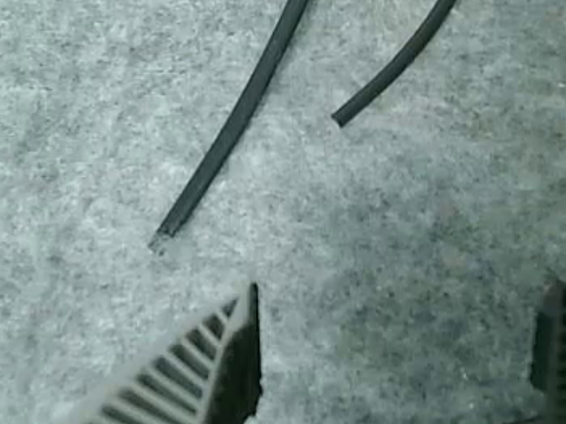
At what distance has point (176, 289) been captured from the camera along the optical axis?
161mm

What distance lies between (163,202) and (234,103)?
0.03 meters

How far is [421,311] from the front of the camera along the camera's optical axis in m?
0.16

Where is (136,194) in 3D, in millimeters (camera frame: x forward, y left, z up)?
(162, 32, 4)

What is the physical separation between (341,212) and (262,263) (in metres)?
0.02

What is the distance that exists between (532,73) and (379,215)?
4.5 centimetres

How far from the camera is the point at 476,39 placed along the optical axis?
155 millimetres

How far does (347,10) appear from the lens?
0.516 ft

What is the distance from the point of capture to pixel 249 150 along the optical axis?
16.0 centimetres

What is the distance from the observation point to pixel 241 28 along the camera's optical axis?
0.16m

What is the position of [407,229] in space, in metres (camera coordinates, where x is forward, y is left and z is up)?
(0.158, -0.027, -0.004)

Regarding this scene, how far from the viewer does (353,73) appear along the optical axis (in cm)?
15.7

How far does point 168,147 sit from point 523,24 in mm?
82

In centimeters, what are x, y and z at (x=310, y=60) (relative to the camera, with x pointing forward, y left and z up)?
(15.9, -0.6, 3.3)

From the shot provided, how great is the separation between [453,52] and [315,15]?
31 mm

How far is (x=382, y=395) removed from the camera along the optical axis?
0.524 ft

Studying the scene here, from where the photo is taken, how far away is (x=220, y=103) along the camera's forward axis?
0.526ft

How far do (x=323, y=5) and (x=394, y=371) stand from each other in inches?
3.20
